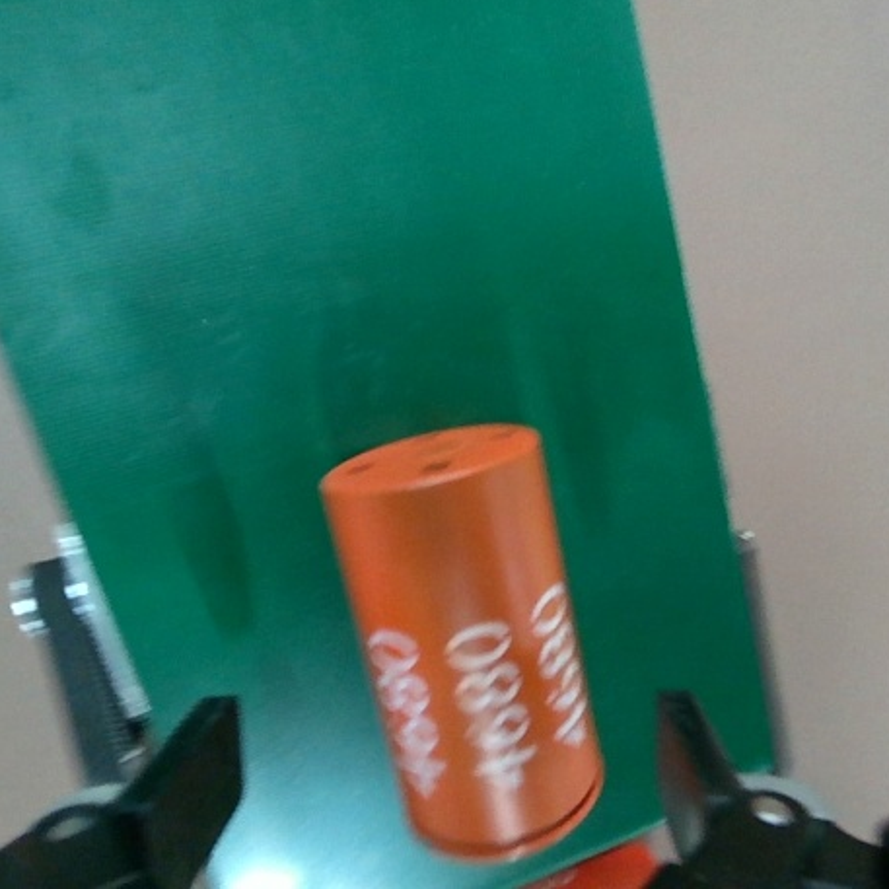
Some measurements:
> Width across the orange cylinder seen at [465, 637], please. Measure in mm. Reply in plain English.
Probably around 42 mm.
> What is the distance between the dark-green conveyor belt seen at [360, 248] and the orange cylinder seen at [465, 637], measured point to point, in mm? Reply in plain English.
Around 84 mm, point to point.
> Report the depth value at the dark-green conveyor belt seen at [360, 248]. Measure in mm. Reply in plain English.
162 mm or so.
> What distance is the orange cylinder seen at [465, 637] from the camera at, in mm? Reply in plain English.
141 mm, roughly.
